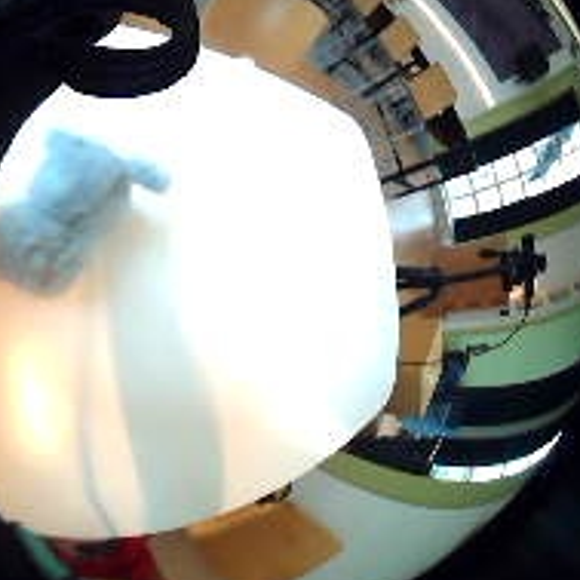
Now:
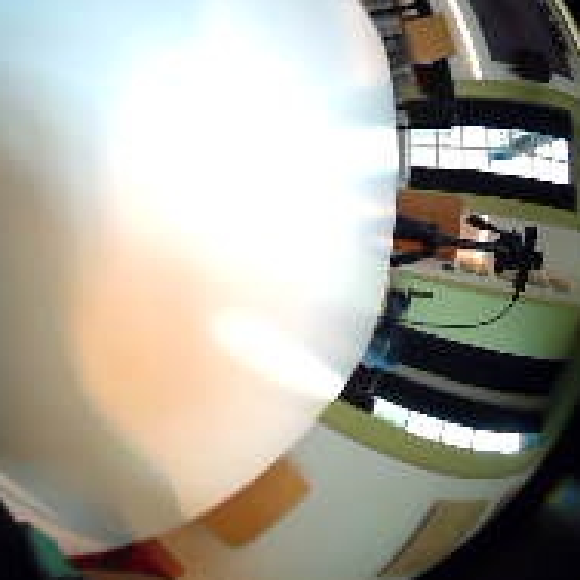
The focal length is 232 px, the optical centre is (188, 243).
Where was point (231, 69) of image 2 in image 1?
[201, 209]
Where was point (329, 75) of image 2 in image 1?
[265, 191]
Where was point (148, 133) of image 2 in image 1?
[168, 239]
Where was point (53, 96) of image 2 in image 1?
[137, 228]
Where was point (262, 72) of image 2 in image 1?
[217, 206]
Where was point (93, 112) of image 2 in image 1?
[150, 233]
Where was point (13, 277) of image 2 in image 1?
[121, 285]
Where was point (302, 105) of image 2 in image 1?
[243, 216]
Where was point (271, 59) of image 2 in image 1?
[222, 198]
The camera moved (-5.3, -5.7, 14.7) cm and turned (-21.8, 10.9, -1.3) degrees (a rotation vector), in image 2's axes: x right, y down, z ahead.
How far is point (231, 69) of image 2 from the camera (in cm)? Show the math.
Match in image 1: (201, 209)
Lens distortion: too large to triangulate
Depth ≈ 9.2 cm
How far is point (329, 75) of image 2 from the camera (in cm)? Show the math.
Match in image 1: (265, 191)
Lens distortion: too large to triangulate
Depth ≈ 13.3 cm
